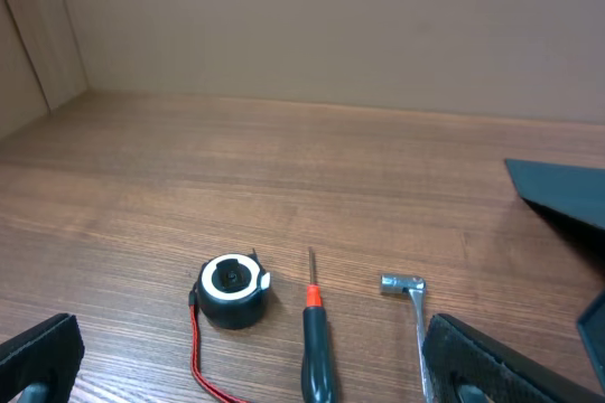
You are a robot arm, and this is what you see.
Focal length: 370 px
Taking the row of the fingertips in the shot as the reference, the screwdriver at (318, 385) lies below it.
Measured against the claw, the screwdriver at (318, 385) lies right.
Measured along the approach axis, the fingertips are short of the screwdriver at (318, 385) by 7.8 cm.
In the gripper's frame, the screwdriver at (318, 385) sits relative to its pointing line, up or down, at 12.5 cm down.
